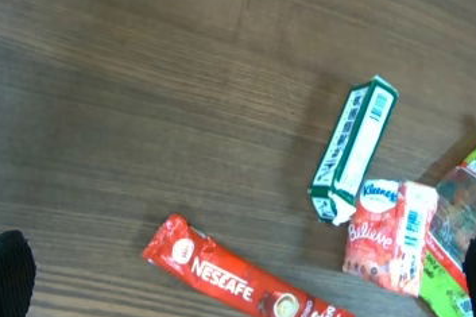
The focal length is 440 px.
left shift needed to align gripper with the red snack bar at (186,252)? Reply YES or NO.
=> YES.
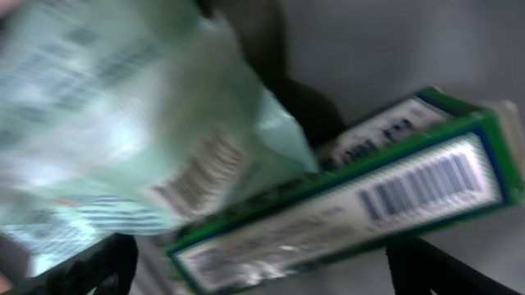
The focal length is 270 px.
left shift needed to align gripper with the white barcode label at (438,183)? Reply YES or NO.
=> NO.
